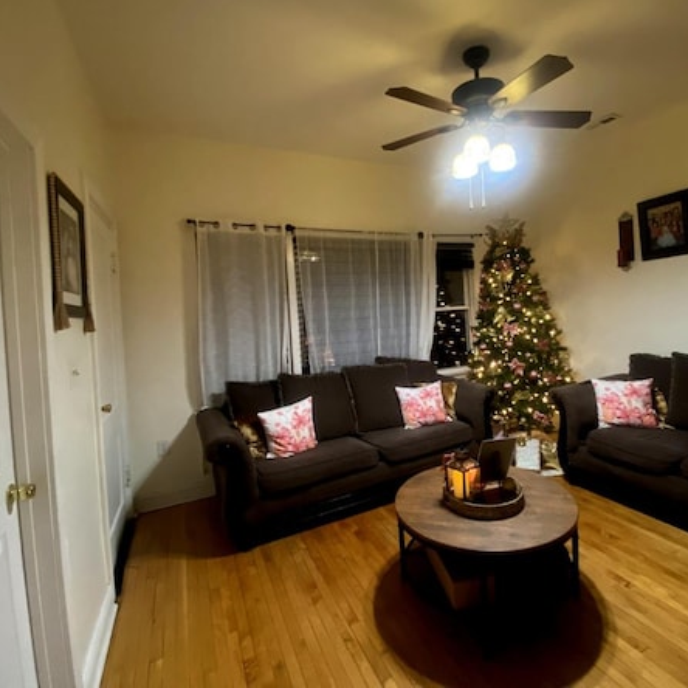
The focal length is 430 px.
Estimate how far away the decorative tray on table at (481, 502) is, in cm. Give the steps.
Edges: (443, 506), (523, 493)
Physical span ≈ 36.9 cm
Span in pixels = √((523 − 443)² + (506 − 493)²) = 81 px
Distance = focal length × physical span / span in pixels = 430 × 36.9 / 81 = 195.9 cm
